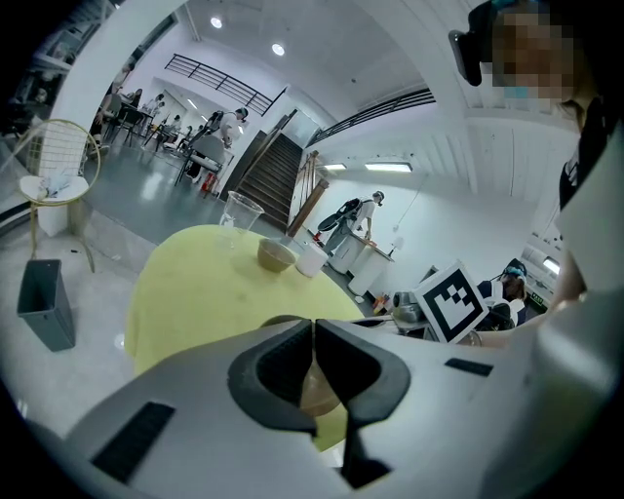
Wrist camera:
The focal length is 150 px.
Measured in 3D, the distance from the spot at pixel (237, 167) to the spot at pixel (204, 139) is 2.4ft.
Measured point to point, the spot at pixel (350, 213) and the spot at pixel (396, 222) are 3.0ft apart.
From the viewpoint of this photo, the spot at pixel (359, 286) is 7.1ft away.
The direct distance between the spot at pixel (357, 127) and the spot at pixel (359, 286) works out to 10.5ft.
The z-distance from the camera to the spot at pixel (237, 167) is 6.6ft.
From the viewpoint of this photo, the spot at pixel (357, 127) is 8.3ft away.
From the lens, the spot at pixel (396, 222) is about 8.3ft away.
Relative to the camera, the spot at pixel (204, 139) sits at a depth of 4.3ft.
